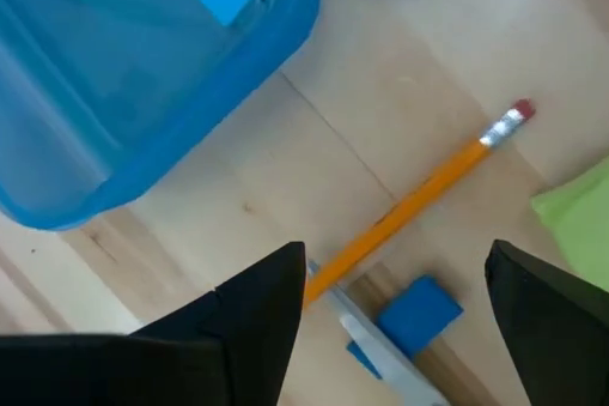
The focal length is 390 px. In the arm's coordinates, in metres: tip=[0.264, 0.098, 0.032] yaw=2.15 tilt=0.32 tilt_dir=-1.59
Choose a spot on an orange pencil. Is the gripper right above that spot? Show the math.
Orange pencil: pixel (445, 176)
Going straight down, the gripper lands at: (415, 224)
Gap right in the image ≈ 0.010 m
Gap up in the image ≈ 0.020 m
Image right, in the arm's axes = (cos(yaw), sin(yaw)) = (cos(2.15), sin(2.15)) = (-0.547, 0.837)
Image up, in the arm's axes = (-sin(yaw), cos(yaw)) = (-0.837, -0.547)
Move = gap right × image right + gap up × image up = 0.010 × (-0.547, 0.837) + 0.020 × (-0.837, -0.547) = (-0.022, -0.003) m
Goal = tip + move = (0.264, 0.098) + (-0.022, -0.003) = (0.242, 0.095) m
Length of the move = √((-0.022)² + (-0.003)²) = 0.022 m
Lined up (within 0.02 m)? 0.022 ≥ 0.02, so no
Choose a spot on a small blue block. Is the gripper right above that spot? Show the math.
Small blue block: pixel (416, 316)
Going straight down, the gripper lands at: (415, 224)
Gap right in the image ≈ 0.002 m
Gap up in the image ≈ -0.034 m
Image right, in the arm's axes = (cos(yaw), sin(yaw)) = (cos(2.15), sin(2.15)) = (-0.547, 0.837)
Image up, in the arm's axes = (-sin(yaw), cos(yaw)) = (-0.837, -0.547)
Move = gap right × image right + gap up × image up = 0.002 × (-0.547, 0.837) + (-0.034) × (-0.837, -0.547) = (0.027, 0.020) m
Goal = tip + move = (0.264, 0.098) + (0.027, 0.020) = (0.291, 0.118) m
Length of the move = √(0.027² + 0.020²) = 0.034 m
Lined up (within 0.02 m)? 0.034 ≥ 0.02, so no
